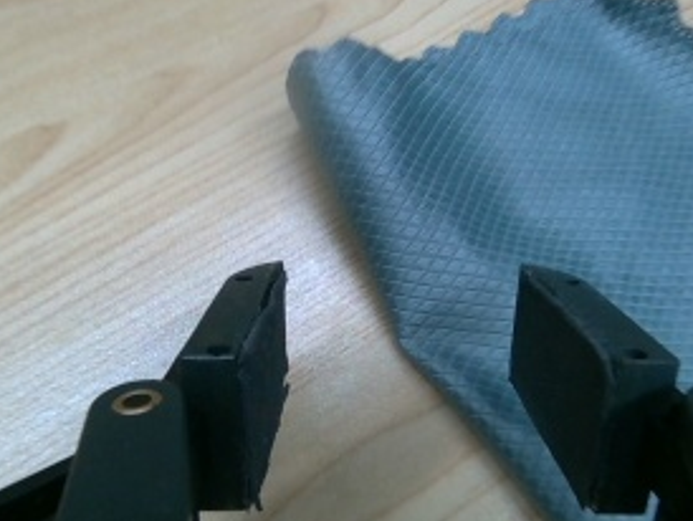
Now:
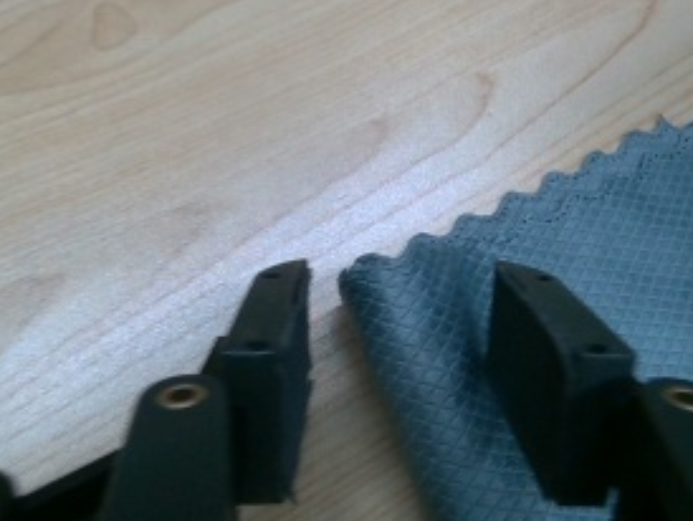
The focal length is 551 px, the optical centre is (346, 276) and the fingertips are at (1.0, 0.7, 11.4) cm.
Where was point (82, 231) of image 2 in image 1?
[80, 92]
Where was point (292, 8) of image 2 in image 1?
out of view
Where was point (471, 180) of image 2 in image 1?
[399, 42]
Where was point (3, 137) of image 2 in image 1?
[14, 31]
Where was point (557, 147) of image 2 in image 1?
[473, 14]
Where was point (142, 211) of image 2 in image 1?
[128, 77]
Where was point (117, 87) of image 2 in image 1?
out of view
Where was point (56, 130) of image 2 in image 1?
[57, 24]
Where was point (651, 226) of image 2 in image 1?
[552, 63]
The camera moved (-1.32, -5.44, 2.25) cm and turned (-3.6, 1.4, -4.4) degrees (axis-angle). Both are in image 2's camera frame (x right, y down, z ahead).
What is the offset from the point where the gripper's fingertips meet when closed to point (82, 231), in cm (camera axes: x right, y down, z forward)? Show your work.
In image 1: (80, 92)
Lens distortion: small
Without the rotation = (80, 92) rotated by (3.6, -1.4, 4.4) degrees = (73, 29)
Parallax in y = 29 - 231 = -202 px
Pixels from centre = 29 - 276 = -247 px
Depth = (focal length · move down - pixels from centre · move ahead) / parallax = (551 · (-5.44) - (-247) · 2.25) / (-202) = (-2997.44 - (-555.75)) / (-202) = -2441.69 / (-202) = 12.1 cm
Right of the camera = (x - centre x) · depth / focal length = (82 - 346) · 12.1 / 551 = -5.8 cm
Down from the camera = (y - centre y) · depth / focal length = (231 - 276) · 12.1 / 551 = -1.0 cm
From the fingertips = (right, down, depth) - fingertips = (-5.8, -1.0, 12.1) - (1.0, 0.7, 11.4) = (-6.8, -1.7, 0.7) cm
Would the fingertips close on that exact spot? no
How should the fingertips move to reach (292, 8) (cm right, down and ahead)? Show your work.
In image 1: out of view, so can't triangulate
Estimated depth ≈ 14.8 cm
Right of the camera = (x - centre x) · depth / focal length = (292 - 346) · 14.8 / 551 = -1.5 cm
Down from the camera = (y - centre y) · depth / focal length = (8 - 276) · 14.8 / 551 = -7.2 cm
From the fingertips = (right, down, depth) - fingertips = (-1.5, -7.2, 14.8) - (1.0, 0.7, 11.4) = (-2.5, -7.9, 3.4) cm
Would the fingertips close on that exact spot? no
